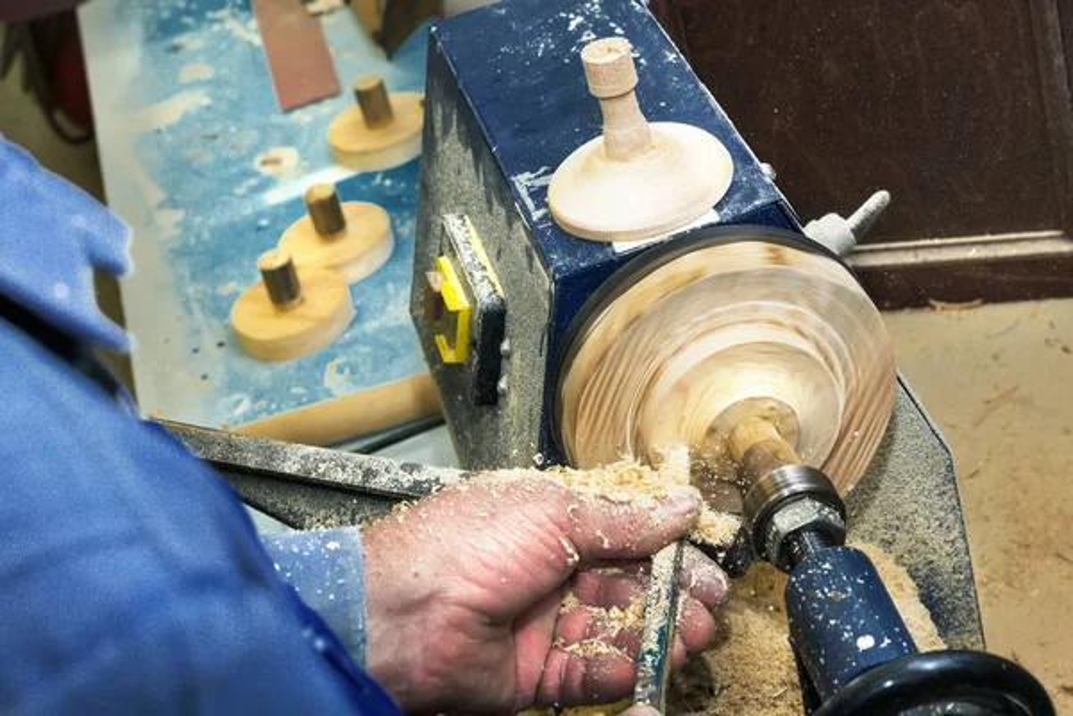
depth at the wooden workpiece at pixel x=732, y=362: 92.4 centimeters.
the spot at x=948, y=52 vs the spot at x=528, y=167 nearer: The spot at x=528, y=167.
depth reading for the turned wooden spindle at pixel x=633, y=163: 94.2 centimeters.
